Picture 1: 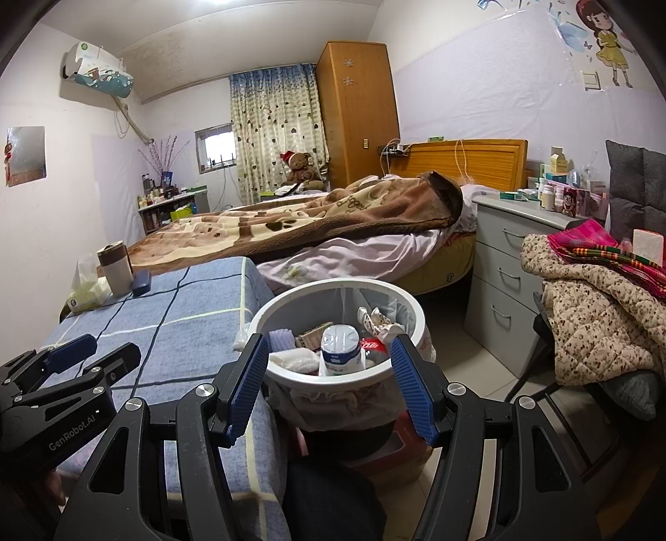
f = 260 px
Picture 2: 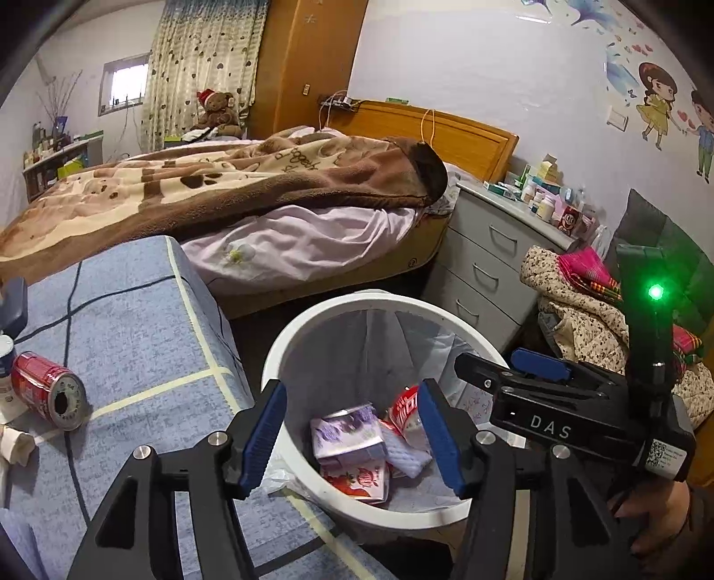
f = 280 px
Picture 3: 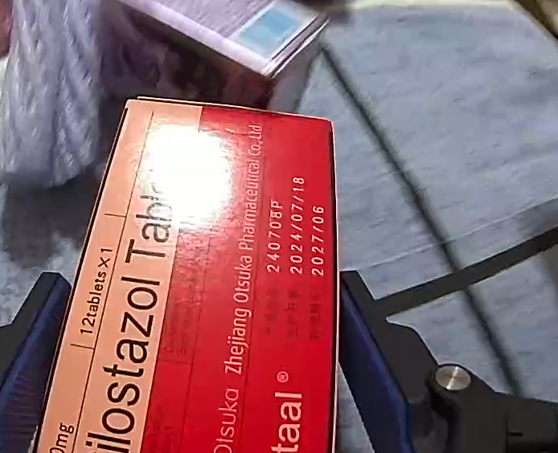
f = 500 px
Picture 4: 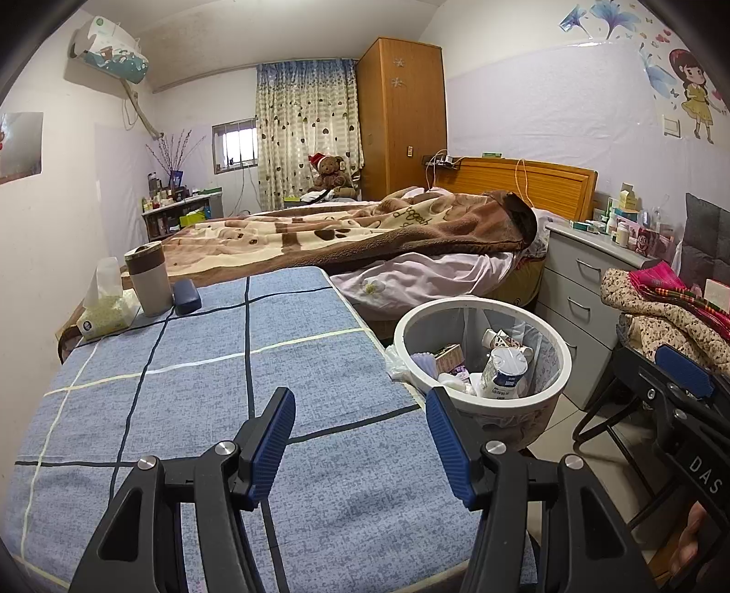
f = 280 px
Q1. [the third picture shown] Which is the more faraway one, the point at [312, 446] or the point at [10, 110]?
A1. the point at [10, 110]

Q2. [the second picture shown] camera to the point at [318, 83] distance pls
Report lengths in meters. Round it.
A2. ~1.5m

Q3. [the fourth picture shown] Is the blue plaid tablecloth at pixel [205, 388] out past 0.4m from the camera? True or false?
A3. false

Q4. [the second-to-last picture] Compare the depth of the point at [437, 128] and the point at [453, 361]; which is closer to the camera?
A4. the point at [453, 361]

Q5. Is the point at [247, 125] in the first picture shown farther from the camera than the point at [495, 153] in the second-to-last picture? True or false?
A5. true

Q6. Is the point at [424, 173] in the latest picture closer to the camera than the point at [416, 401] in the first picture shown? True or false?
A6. false

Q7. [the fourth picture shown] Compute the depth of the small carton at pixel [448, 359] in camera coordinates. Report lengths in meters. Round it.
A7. ~0.4m

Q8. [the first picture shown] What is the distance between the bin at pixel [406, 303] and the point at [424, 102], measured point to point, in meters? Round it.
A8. ~1.9m

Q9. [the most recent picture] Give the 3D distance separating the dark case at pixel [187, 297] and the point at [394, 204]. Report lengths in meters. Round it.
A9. ~1.0m

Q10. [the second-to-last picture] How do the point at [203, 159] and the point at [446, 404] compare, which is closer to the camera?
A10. the point at [446, 404]

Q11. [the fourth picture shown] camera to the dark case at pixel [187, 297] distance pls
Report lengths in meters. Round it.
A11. ~0.5m

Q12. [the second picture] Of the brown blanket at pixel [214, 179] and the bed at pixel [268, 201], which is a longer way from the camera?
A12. the brown blanket

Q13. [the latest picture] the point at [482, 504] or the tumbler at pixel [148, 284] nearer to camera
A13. the point at [482, 504]

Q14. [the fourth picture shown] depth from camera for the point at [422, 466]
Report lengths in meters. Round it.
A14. ~0.2m

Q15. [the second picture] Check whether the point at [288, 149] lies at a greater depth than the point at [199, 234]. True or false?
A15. true

